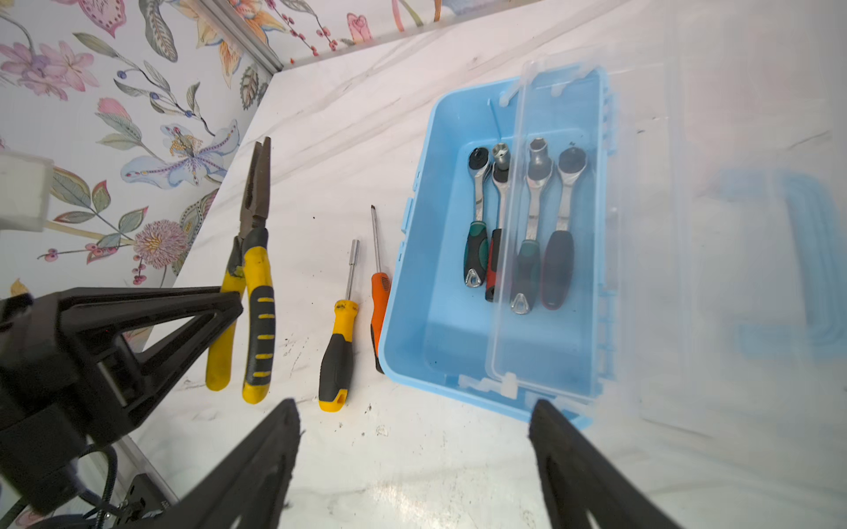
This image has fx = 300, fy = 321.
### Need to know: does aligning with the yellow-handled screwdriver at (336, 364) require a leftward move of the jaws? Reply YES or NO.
YES.

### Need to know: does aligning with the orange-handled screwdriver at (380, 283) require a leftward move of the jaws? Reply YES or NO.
YES.

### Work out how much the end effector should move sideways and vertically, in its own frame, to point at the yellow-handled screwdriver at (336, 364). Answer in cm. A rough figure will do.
8 cm to the left, 15 cm down.

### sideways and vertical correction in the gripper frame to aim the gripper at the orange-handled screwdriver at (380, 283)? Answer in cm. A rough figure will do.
3 cm to the left, 9 cm down.

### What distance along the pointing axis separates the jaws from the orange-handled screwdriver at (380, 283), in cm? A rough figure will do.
~22 cm.

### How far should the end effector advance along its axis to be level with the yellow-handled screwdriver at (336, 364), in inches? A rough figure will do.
~7 in.

